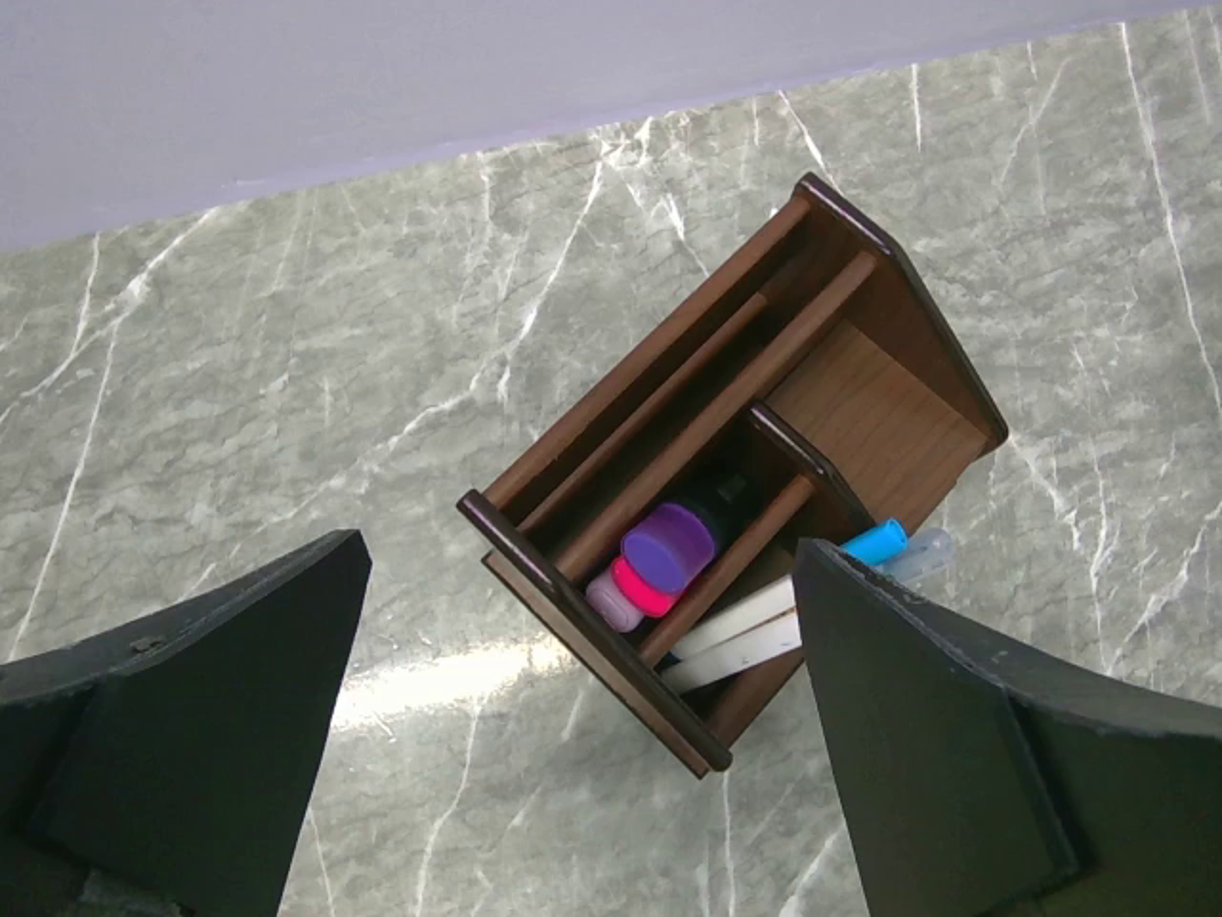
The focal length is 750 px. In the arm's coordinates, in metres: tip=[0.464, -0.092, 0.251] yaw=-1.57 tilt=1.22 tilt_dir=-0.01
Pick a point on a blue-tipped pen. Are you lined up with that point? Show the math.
Blue-tipped pen: at (879, 545)
Going straight down, the gripper lands at: (581, 618)
Gap right in the picture: about 0.108 m
Gap up in the picture: about 0.031 m
Picture right, in the arm's axes = (cos(yaw), sin(yaw)) = (cos(-1.57), sin(-1.57)) = (0.001, -1.000)
Picture up, in the arm's axes = (-sin(yaw), cos(yaw)) = (1.000, 0.001)
Move = gap right * picture right + gap up * picture up = 0.108 * (0.001, -1.000) + 0.031 * (1.000, 0.001) = (0.031, -0.108) m
Target = tip + move = (0.464, -0.092) + (0.031, -0.108) = (0.495, -0.200) m
Distance to move = sqrt(0.031^2 + (-0.108)^2) = 0.112 m
Lined up (within 0.02 m)? 0.112 >= 0.02, so no
